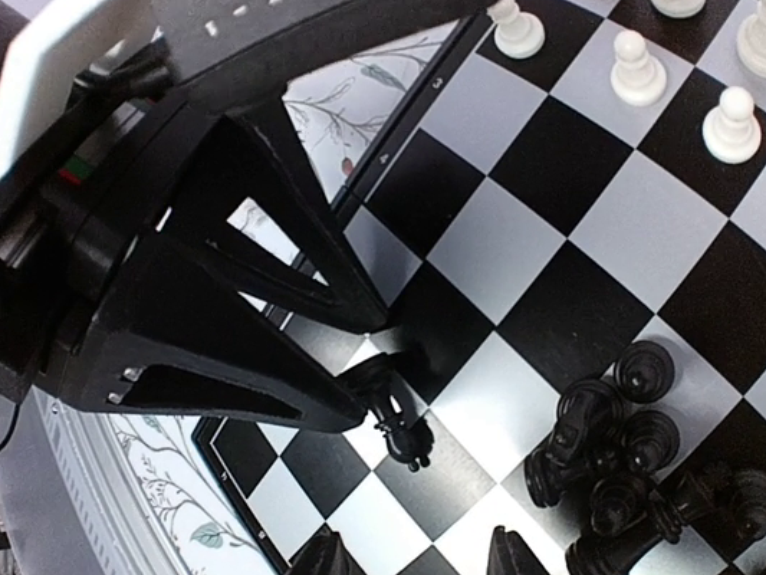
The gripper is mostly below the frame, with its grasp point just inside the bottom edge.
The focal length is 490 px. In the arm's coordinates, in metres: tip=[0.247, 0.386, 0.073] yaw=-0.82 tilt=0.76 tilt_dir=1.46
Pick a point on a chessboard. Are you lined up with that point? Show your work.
Chessboard: pixel (541, 223)
Spot straight below the gripper: (498, 497)
Offset right in the image ≈ 0.016 m
Offset up in the image ≈ 0.077 m
Image right, in the arm's axes = (cos(yaw), sin(yaw)) = (cos(-0.82), sin(-0.82)) = (0.682, -0.731)
Image up, in the arm's axes = (-sin(yaw), cos(yaw)) = (0.731, 0.682)
Move = offset right × image right + offset up × image up = 0.016 × (0.682, -0.731) + 0.077 × (0.731, 0.682) = (0.067, 0.041) m
New position = tip + move = (0.247, 0.386) + (0.067, 0.041) = (0.314, 0.427) m
Length of the move = √(0.067² + 0.041²) = 0.079 m
Lined up (within 0.02 m)? 0.079 ≥ 0.02, so no
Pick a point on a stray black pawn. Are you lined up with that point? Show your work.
Stray black pawn: pixel (645, 371)
Spot straight below the gripper: (498, 497)
Offset right in the image ≈ 0.043 m
Offset up in the image ≈ 0.036 m
Image right, in the arm's axes = (cos(yaw), sin(yaw)) = (cos(-0.82), sin(-0.82)) = (0.682, -0.731)
Image up, in the arm's axes = (-sin(yaw), cos(yaw)) = (0.731, 0.682)
Move = offset right × image right + offset up × image up = 0.043 × (0.682, -0.731) + 0.036 × (0.731, 0.682) = (0.056, -0.007) m
New position = tip + move = (0.247, 0.386) + (0.056, -0.007) = (0.303, 0.379) m
Length of the move = √(0.056² + (-0.007)²) = 0.056 m
Lined up (within 0.02 m)? 0.056 ≥ 0.02, so no
